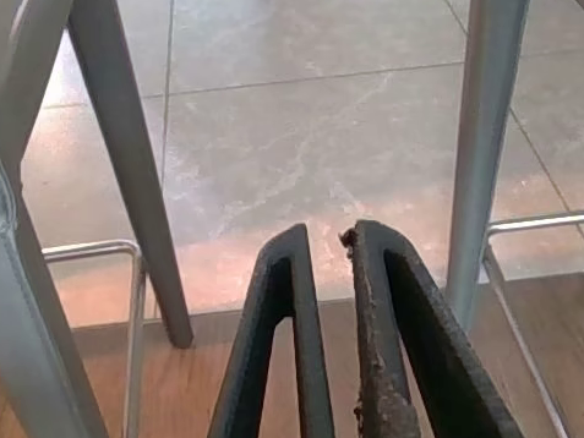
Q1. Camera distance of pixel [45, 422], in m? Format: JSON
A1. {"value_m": 0.429}

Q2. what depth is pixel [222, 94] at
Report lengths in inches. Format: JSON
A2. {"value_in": 58.5}

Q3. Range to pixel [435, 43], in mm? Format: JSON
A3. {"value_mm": 1578}

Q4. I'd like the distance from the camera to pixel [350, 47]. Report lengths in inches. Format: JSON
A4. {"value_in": 62.9}

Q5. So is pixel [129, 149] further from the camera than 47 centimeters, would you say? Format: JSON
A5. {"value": true}

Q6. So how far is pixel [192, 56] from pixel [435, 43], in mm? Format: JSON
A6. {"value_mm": 482}

